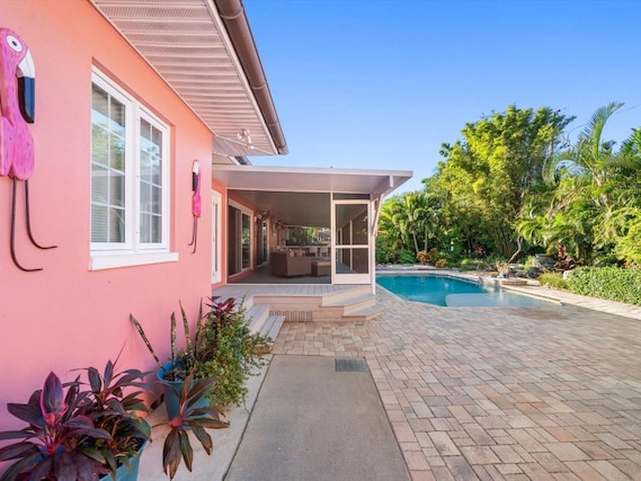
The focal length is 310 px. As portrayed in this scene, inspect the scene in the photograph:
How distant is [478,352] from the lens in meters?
5.60

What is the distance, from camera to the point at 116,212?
284cm

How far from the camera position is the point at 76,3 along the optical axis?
2.21 m

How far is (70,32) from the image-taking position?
216 cm

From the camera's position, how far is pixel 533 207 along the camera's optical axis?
57.0 feet

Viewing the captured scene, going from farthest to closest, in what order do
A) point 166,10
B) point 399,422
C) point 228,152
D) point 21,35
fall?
point 228,152, point 399,422, point 166,10, point 21,35

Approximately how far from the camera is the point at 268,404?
3.61m

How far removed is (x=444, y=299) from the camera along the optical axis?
12734mm

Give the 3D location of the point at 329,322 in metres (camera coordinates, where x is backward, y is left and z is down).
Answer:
(-7.55, -0.21, 2.02)

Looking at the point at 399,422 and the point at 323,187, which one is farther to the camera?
the point at 323,187

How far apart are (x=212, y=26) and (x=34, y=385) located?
2.84m

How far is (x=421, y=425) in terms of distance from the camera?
3292mm

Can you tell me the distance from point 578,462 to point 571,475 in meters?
0.26

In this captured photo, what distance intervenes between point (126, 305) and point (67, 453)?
1480 mm

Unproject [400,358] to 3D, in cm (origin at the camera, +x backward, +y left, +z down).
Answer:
(-524, -135, 201)

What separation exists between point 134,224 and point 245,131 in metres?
2.51

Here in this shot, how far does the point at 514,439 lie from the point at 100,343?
12.7 ft

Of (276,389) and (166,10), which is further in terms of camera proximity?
(276,389)

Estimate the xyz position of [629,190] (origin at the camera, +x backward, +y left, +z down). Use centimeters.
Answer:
(-1034, -1021, -164)

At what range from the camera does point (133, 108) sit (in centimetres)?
300

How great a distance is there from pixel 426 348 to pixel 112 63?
19.8 ft

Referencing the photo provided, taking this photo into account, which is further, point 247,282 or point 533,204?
point 533,204

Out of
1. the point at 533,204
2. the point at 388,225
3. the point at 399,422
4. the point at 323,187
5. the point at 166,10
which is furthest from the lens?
the point at 388,225
